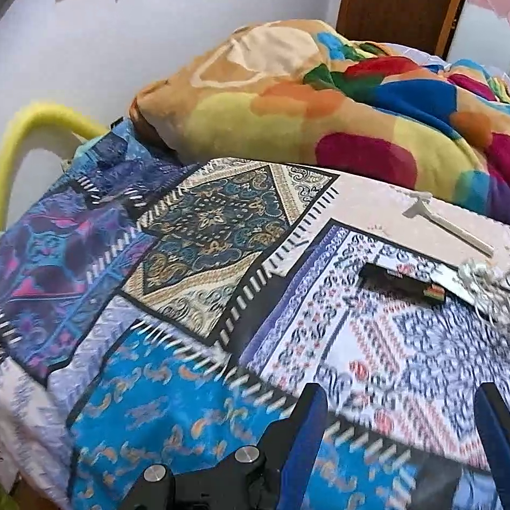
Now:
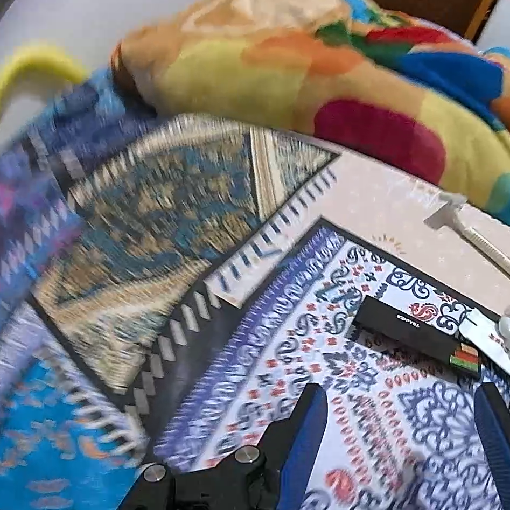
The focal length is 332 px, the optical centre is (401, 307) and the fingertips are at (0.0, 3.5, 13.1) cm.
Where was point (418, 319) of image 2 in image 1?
[402, 273]
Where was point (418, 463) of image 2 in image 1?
[409, 358]
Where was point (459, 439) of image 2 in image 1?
[435, 343]
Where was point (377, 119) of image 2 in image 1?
[361, 145]
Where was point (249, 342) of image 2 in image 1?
[295, 294]
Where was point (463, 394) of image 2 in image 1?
[436, 315]
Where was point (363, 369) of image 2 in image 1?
[368, 304]
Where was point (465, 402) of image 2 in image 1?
[438, 320]
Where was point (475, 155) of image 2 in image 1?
[439, 162]
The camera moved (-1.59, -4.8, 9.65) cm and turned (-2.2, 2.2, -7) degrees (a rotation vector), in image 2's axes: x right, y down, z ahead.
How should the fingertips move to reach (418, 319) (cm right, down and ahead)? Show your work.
Same point in image 1: (402, 273)
Lens distortion: small
Without the rotation = (402, 273) rotated by (2.2, -2.2, 7) degrees = (394, 260)
Parallax in y = 260 - 319 = -59 px
Pixels from centre = 260 - 307 = -47 px
Depth = (focal length * move down - pixels from centre * move ahead) / parallax = (332 * (-4.8) - (-47) * 9.65) / (-59) = (-1593.6 - (-453.55)) / (-59) = -1140.05 / (-59) = 19.3 cm
Right of the camera = (x - centre x) * depth / focal length = (418 - 401) * 19.3 / 332 = 1.0 cm
Down from the camera = (y - centre y) * depth / focal length = (319 - 307) * 19.3 / 332 = 0.7 cm
Offset = (right, down, depth) - fingertips = (1.0, 0.7, 19.3) - (0.0, 3.5, 13.1) = (1.0, -2.8, 6.2) cm
If I closed now, would that point be between the fingertips? no
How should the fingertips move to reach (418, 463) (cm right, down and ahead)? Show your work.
Same point in image 1: (409, 358)
Lens distortion: too large to triangulate
Depth by eye ≈ 14.7 cm
Right of the camera ≈ 0.8 cm
Down from the camera ≈ 7.5 cm
Offset = (right, down, depth) - fingertips = (0.8, 7.5, 14.7) - (0.0, 3.5, 13.1) = (0.8, 4.0, 1.6) cm
If I closed now, would that point be between the fingertips? no
